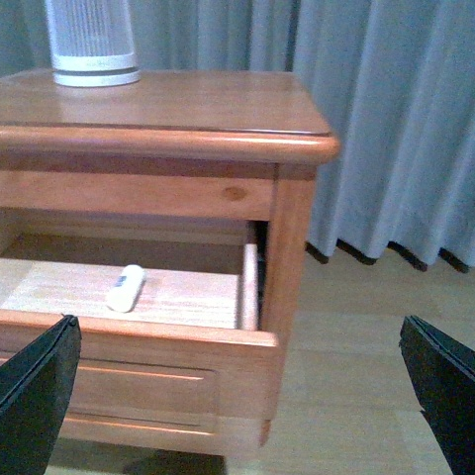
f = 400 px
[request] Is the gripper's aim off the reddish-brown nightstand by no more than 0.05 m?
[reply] no
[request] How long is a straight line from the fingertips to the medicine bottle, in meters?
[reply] That's about 0.376 m.
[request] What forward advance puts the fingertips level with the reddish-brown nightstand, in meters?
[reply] Roughly 0.280 m.
